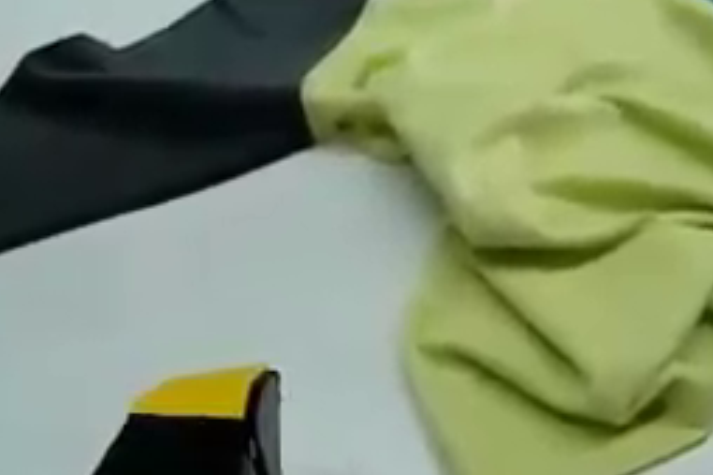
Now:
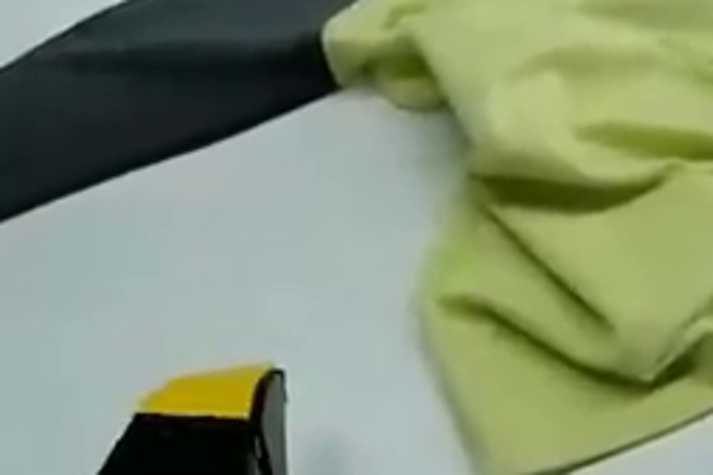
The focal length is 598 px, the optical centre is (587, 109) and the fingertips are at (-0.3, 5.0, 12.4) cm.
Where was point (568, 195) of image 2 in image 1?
[540, 254]
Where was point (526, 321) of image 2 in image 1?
[505, 369]
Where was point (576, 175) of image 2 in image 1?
[543, 239]
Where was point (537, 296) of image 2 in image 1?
[515, 345]
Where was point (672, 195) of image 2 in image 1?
[641, 247]
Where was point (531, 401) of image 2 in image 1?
[511, 444]
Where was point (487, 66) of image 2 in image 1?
[458, 125]
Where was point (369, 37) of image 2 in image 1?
[343, 96]
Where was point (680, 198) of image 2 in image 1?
[649, 249]
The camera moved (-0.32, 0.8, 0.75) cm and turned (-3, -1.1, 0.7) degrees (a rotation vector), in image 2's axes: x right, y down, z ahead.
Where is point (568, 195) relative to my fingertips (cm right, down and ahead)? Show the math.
In image 1: (540, 254)
Lens distortion: too large to triangulate
Estimated depth ≈ 18.6 cm
Right of the camera = (x - centre x) · depth / focal length = (568 - 587) · 18.6 / 598 = -0.6 cm
Down from the camera = (y - centre y) · depth / focal length = (195 - 109) · 18.6 / 598 = 2.7 cm
From the fingertips = (right, down, depth) - fingertips = (-0.6, 2.7, 18.6) - (-0.3, 5.0, 12.4) = (-0.3, -2.3, 6.2) cm
Between the fingers? no
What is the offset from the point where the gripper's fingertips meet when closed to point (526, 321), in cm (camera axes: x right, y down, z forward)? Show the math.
In image 1: (505, 369)
Lens distortion: too large to triangulate
Estimated depth ≈ 15.5 cm
Right of the camera ≈ -1.7 cm
Down from the camera ≈ 5.8 cm
From the fingertips = (right, down, depth) - fingertips = (-1.7, 5.8, 15.5) - (-0.3, 5.0, 12.4) = (-1.4, 0.8, 3.1) cm
Between the fingers? no
